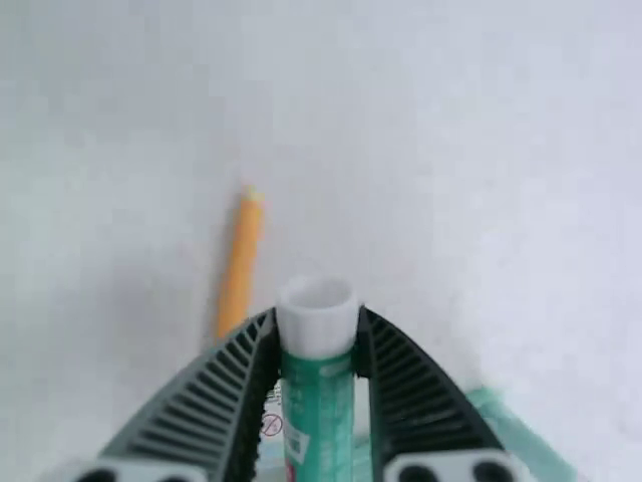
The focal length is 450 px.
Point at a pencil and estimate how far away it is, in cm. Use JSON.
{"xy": [239, 262], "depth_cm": 18.9}
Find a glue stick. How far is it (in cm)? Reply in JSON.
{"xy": [317, 387], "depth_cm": 11.9}
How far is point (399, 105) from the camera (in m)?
0.181
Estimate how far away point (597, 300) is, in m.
0.216
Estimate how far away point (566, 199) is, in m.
0.200
